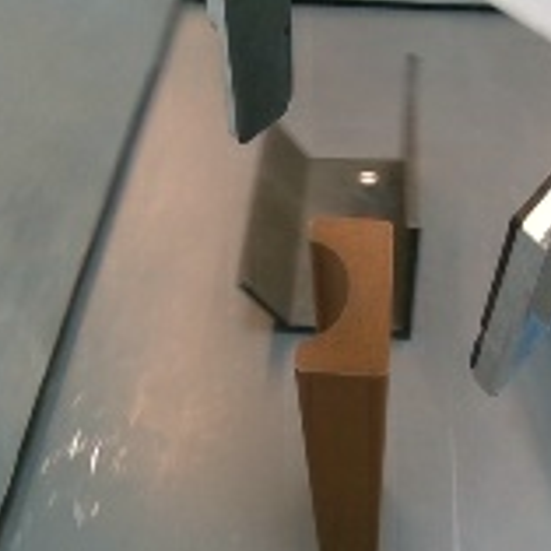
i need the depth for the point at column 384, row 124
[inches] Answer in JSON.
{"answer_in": 17.5}
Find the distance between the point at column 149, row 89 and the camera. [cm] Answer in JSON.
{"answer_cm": 49.8}
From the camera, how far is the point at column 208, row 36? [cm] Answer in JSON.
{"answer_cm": 53.2}
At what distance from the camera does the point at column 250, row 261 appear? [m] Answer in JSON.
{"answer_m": 0.342}
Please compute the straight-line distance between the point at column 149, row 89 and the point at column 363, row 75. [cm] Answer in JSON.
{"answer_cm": 18.5}
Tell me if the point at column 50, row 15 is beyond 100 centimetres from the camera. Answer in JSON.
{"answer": false}
